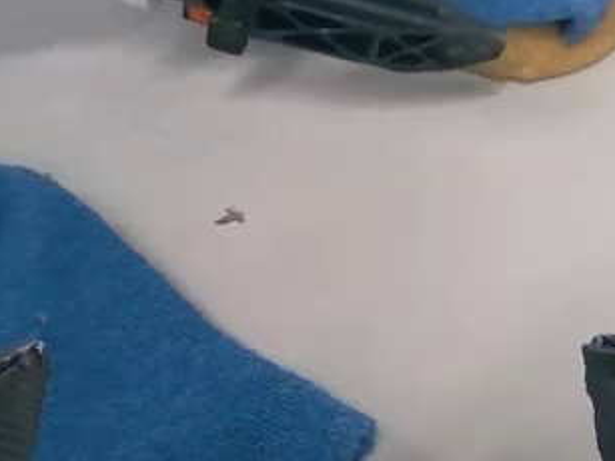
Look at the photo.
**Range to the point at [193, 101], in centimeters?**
~26.6 centimeters

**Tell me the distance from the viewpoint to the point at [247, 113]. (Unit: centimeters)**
~26.0 centimeters

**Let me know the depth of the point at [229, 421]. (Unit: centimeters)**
~17.0 centimeters

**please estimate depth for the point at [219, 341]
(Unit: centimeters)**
~18.6 centimeters

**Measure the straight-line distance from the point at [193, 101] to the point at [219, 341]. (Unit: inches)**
~4.2 inches

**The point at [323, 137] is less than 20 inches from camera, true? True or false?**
true

